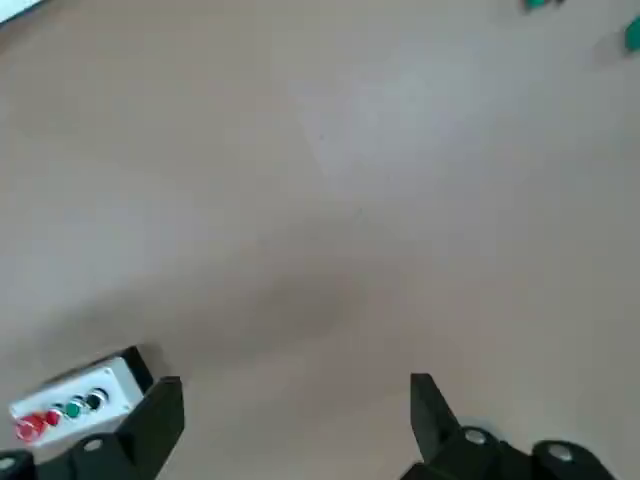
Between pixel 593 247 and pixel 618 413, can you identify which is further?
pixel 618 413

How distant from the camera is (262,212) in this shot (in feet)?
1.728

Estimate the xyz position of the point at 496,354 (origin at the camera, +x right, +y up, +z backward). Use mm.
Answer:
(246, -159, -541)

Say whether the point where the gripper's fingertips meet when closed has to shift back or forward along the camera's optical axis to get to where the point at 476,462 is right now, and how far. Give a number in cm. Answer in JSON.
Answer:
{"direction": "back", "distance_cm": 6.9}

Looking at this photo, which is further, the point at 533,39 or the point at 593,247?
the point at 593,247

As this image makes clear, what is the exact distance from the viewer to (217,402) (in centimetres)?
58.4

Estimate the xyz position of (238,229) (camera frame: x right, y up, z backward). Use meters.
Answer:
(-0.114, 0.017, -0.533)

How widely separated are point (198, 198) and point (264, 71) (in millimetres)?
188

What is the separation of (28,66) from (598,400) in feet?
2.971

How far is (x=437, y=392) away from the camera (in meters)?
0.122

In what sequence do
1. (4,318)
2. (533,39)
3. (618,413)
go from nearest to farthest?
(533,39)
(618,413)
(4,318)

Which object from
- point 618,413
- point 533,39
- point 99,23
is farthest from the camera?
point 618,413

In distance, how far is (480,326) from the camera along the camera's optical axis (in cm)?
53.5

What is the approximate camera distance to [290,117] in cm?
50.1

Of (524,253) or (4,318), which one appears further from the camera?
(4,318)

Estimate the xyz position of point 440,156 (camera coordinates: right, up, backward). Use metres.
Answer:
(0.153, 0.110, -0.497)

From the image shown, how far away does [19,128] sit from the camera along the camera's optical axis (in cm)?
52.7

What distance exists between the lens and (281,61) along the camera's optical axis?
0.489m

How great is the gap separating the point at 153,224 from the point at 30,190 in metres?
0.183

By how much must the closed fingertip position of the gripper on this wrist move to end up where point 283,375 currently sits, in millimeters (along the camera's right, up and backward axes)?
(-47, -143, -414)

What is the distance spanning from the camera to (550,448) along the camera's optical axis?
9.1 cm

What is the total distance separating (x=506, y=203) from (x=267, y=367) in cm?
40.3

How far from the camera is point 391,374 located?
558 millimetres

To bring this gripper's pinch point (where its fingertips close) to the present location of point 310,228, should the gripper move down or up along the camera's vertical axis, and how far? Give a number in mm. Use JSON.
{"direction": "up", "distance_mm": 73}

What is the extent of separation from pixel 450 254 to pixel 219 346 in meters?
0.354

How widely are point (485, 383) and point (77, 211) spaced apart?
0.629 m

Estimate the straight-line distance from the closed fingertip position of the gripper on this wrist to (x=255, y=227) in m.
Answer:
0.391
